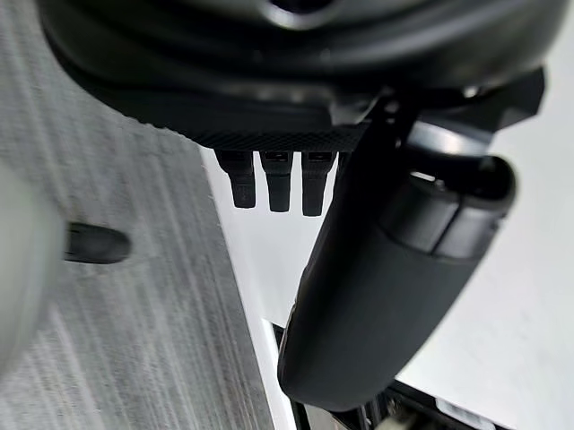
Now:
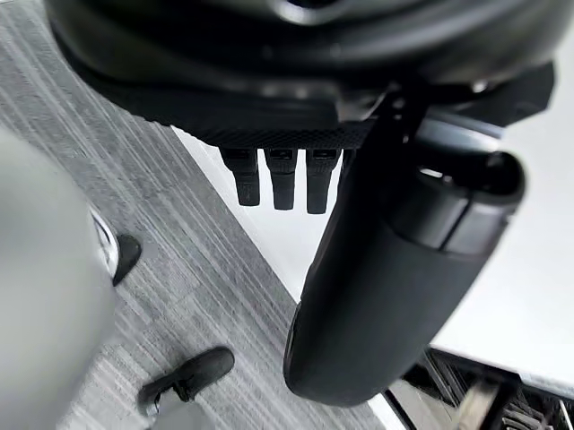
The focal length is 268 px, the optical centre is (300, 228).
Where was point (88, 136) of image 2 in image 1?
hidden
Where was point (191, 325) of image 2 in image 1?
[132, 295]
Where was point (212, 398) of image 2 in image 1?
[122, 380]
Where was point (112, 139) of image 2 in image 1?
hidden
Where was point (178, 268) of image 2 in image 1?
[142, 233]
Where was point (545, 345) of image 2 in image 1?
[466, 368]
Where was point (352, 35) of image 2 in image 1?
on the gripper
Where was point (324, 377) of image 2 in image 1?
on the gripper
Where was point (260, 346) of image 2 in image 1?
[193, 341]
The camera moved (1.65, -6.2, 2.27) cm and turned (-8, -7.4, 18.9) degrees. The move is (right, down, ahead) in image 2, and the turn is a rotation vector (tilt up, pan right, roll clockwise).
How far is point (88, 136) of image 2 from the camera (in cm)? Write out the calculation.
Match in image 1: hidden, so can't triangulate
Depth by eye ~ 52.2 cm
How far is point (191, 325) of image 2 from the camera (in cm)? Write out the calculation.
Match in image 1: (132, 295)
Lens distortion: small
With the camera's turn undone = (132, 295) rotated by (8, 7.4, -18.9) degrees = (202, 294)
Shift in y = 294 - 325 = -31 px
Pixels from centre = 294 - 228 = 66 px
Depth = (focal length * move down - pixels from centre * move ahead) / shift = (268 * (-6.2) - 66 * 2.27) / (-31) = (-1661.6 - 149.82) / (-31) = -1811.42 / (-31) = 58.4 cm
